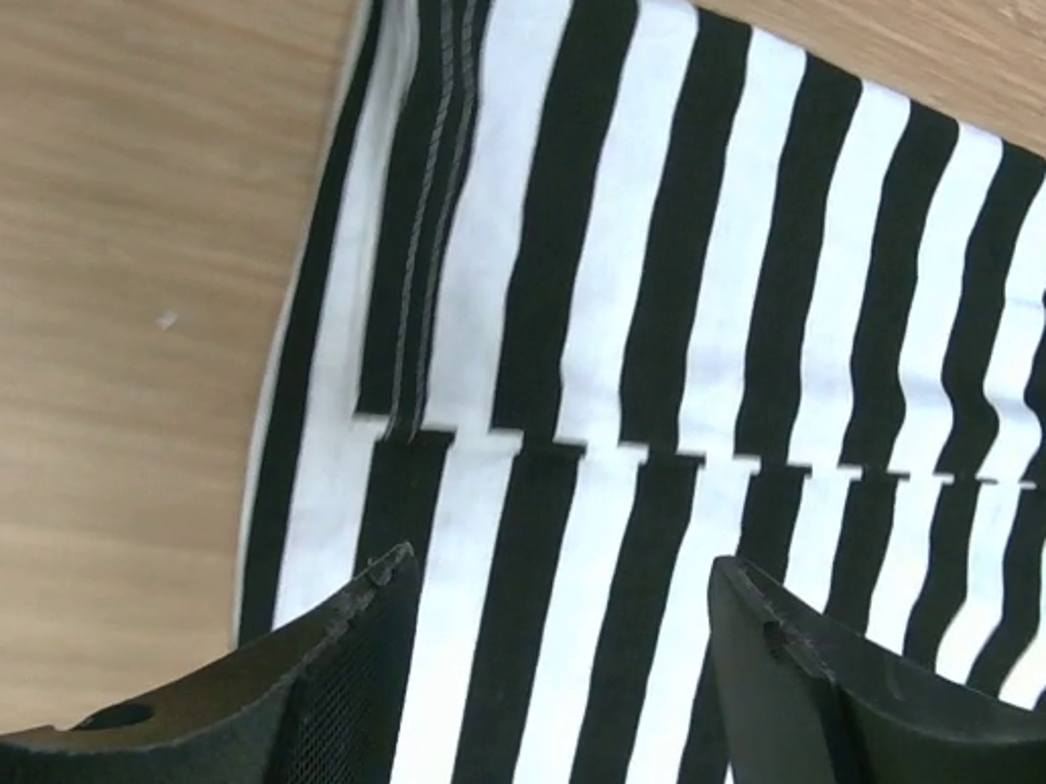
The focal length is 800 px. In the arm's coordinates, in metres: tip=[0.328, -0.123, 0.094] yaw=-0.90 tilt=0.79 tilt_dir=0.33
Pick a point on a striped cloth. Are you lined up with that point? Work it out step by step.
Striped cloth: at (659, 297)
Going straight down, the gripper lands at: (477, 500)
Gap right in the picture ≈ 0.054 m
Gap up in the picture ≈ 0.058 m
Picture right, in the arm's axes = (cos(yaw), sin(yaw)) = (cos(-0.90), sin(-0.90)) = (0.622, -0.783)
Picture up, in the arm's axes = (-sin(yaw), cos(yaw)) = (0.783, 0.622)
Move = gap right × picture right + gap up × picture up = 0.054 × (0.622, -0.783) + 0.058 × (0.783, 0.622) = (0.079, -0.006) m
New position = tip + move = (0.328, -0.123) + (0.079, -0.006) = (0.407, -0.129) m
Length of the move = √(0.079² + (-0.006)²) = 0.079 m
Lined up (within 0.02 m)? 0.079 ≥ 0.02, so no
